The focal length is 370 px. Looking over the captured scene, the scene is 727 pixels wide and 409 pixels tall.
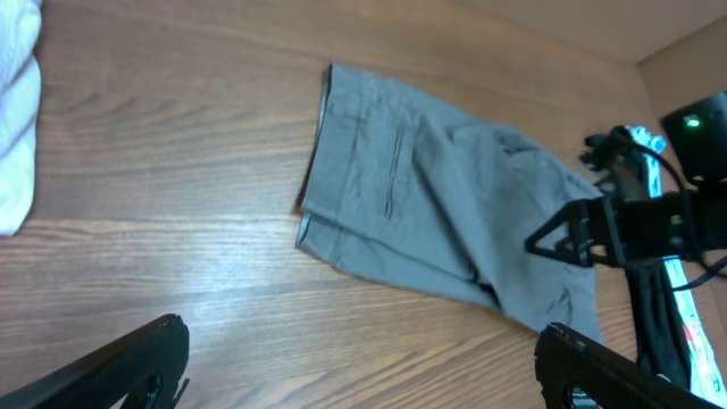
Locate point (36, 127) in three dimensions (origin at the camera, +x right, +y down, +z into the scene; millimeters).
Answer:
(-281, -67, 313)

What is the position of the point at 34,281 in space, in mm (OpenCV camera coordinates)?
(-260, 60, 287)

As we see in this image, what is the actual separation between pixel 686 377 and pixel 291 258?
72.0cm

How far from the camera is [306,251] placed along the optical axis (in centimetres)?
39.7

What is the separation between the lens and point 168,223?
342 millimetres

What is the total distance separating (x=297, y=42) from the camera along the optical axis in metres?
0.461

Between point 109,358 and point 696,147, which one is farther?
point 696,147

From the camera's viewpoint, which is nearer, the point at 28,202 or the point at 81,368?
the point at 81,368

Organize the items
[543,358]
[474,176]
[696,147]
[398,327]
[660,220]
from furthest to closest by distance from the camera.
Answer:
[474,176] → [398,327] → [660,220] → [696,147] → [543,358]

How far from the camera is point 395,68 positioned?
1.731 ft

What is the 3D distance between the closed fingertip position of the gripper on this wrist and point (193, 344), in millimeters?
291

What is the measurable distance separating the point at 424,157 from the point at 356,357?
0.862 feet

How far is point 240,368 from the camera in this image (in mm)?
339

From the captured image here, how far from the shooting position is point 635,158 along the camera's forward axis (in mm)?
708

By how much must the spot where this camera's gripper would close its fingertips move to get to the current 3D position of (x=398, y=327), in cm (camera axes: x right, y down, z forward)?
(4.0, 10.7, 33.0)

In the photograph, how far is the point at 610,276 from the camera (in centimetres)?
64.2

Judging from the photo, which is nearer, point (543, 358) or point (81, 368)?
point (81, 368)

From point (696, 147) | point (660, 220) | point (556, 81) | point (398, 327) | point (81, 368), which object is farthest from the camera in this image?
point (556, 81)

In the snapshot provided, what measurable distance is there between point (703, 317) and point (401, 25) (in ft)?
2.730

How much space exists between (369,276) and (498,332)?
20.6 centimetres

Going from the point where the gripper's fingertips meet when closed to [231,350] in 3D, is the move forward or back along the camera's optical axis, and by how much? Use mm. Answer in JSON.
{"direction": "forward", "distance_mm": 244}

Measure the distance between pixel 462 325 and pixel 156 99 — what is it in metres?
0.434

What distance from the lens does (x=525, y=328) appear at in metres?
0.516

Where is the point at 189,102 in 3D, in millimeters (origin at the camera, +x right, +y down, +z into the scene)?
(-181, -106, 380)

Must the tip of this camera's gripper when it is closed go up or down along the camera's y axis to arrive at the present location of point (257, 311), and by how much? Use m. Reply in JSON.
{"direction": "down", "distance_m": 0.070}

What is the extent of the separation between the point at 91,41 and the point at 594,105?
2.811 ft

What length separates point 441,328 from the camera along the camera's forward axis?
45.3 centimetres
